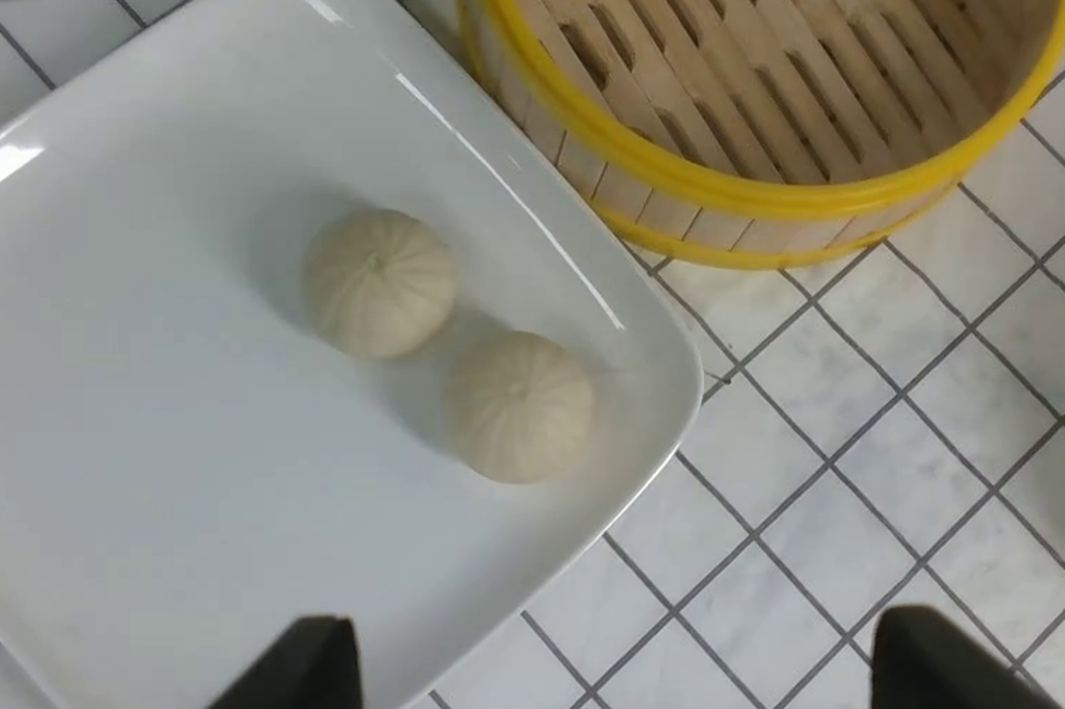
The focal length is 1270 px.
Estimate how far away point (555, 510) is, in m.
0.441
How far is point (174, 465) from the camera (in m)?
0.437
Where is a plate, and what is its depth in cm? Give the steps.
Location: (169, 478)
Edge pixels: (36, 105), (474, 644)
Size in the image = √((474 - 36)² + (644 - 105)²) = 695 px
Actual size ≈ 24.2 cm
Depth = focal length · actual size / size in the image = 1270 · 24.2 / 695 = 44.2 cm
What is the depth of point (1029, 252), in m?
0.501
